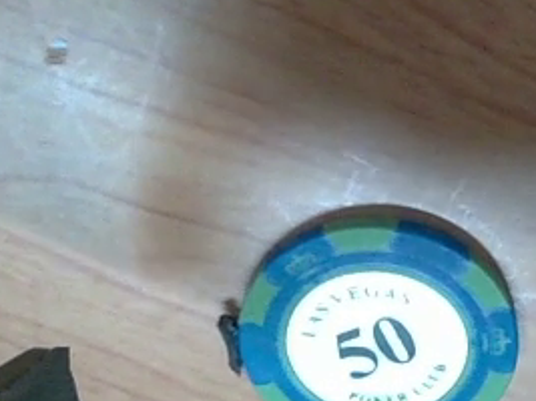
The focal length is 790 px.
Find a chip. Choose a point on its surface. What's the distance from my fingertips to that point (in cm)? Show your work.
Where the fingertips would meet: pixel (385, 391), depth ≈ 9.5 cm
Chip: pixel (378, 329), depth ≈ 11.1 cm
Forward = object depth − fingertip depth = 11.1 − 9.5 = 1.6 cm
Right of the fingertips ≈ -0.1 cm
Down from the fingertips ≈ -0.3 cm
Straight-line distance = √(forward² + right² + down²) = √(1.6² + (-0.1)² + (-0.3)²) = 1.6 cm
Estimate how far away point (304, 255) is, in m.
0.11
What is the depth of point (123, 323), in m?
0.12
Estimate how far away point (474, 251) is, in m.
0.11
